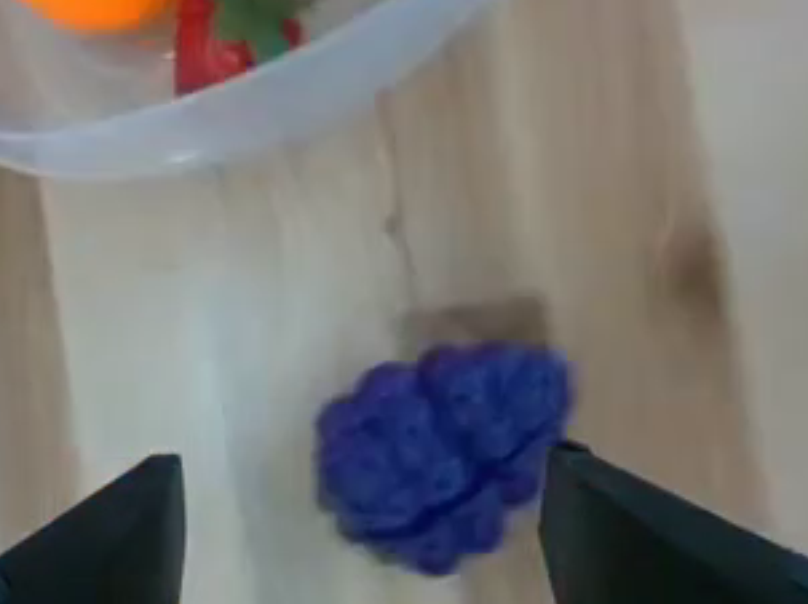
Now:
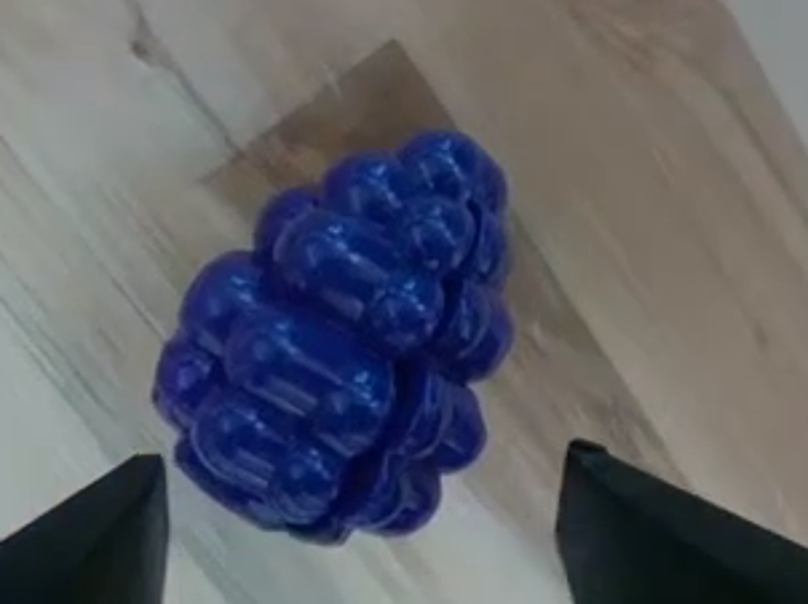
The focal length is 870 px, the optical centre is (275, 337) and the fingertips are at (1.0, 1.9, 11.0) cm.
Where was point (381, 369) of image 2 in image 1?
[467, 463]
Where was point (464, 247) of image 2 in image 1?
[542, 419]
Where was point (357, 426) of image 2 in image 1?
[439, 488]
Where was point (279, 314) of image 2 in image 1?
[421, 406]
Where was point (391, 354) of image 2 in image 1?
[477, 458]
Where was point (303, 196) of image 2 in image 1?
[455, 350]
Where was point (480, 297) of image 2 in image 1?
[537, 454]
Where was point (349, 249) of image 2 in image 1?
[476, 389]
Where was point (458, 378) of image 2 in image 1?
[504, 499]
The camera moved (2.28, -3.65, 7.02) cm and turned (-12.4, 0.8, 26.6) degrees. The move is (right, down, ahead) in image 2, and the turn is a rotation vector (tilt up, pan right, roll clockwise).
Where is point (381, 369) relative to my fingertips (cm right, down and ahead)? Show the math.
Match in image 1: (467, 463)
Lens distortion: small
With the camera's turn undone = (467, 463) rotated by (12.4, -0.8, -26.6) degrees = (448, 184)
Disparity in y = 184 − 369 = -185 px
Pixels from centre = 184 − 337 = -153 px
Depth = (focal length × move down − pixels from centre × move ahead) ÷ disparity = (870 × (-3.65) − (-153) × 7.02) ÷ (-185) = (-3175.5 − (-1074.06)) ÷ (-185) = -2101.44 ÷ (-185) = 11.4 cm
Right of the camera = (x − centre x) × depth ÷ focal length = (381 − 275) × 11.4 ÷ 870 = 1.4 cm
Down from the camera = (y − centre y) × depth ÷ focal length = (369 − 337) × 11.4 ÷ 870 = 0.4 cm
Offset = (right, down, depth) − fingertips = (1.4, 0.4, 11.4) − (1.0, 1.9, 11.0) = (0.4, -1.5, 0.4) cm
Would the fingertips close on that exact spot? maybe
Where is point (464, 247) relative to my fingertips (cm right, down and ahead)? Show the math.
Match in image 1: (542, 419)
Lens distortion: small
With the camera's turn undone = (542, 419) rotated by (12.4, -0.8, -26.6) degrees = (499, 109)
Disparity in y = 109 − 247 = -138 px
Pixels from centre = 109 − 337 = -228 px
Depth = (focal length × move down − pixels from centre × move ahead) ÷ disparity = (870 × (-3.65) − (-228) × 7.02) ÷ (-138) = (-3175.5 − (-1600.56)) ÷ (-138) = -1574.94 ÷ (-138) = 11.4 cm
Right of the camera = (x − centre x) × depth ÷ focal length = (464 − 275) × 11.4 ÷ 870 = 2.5 cm
Down from the camera = (y − centre y) × depth ÷ focal length = (247 − 337) × 11.4 ÷ 870 = -1.2 cm
Offset = (right, down, depth) − fingertips = (2.5, -1.2, 11.4) − (1.0, 1.9, 11.0) = (1.5, -3.1, 0.4) cm
Would the fingertips close on that exact spot? no
